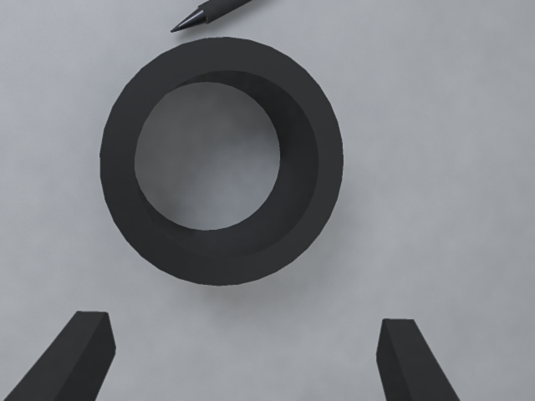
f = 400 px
Which vertical way does the arm shift, in its camera's picture, to aim straight at pixel (146, 337)? down
How far ahead of the fingertips, along the gripper's axis, is the roll of tape seen at (291, 192)? 10.5 centimeters
To aim at pixel (42, 150), where should the TCP go, across and up or down? left 9.9 centimeters, then up 1.0 centimeters
If the gripper moves 16 centimeters in the direction it points, is it still short of pixel (146, 337), or not? no
how far forward must the claw go to be level with pixel (397, 261) 14.1 centimeters
Is the roll of tape seen at (291, 192) to the gripper's left or to its right? right
